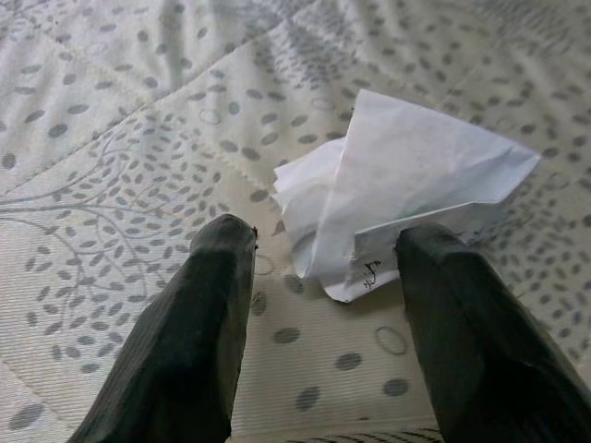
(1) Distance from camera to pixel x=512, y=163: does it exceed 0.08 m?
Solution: yes
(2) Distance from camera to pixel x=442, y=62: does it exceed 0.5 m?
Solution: no
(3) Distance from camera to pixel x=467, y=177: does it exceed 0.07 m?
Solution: yes
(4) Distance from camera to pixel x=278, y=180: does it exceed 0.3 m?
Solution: no
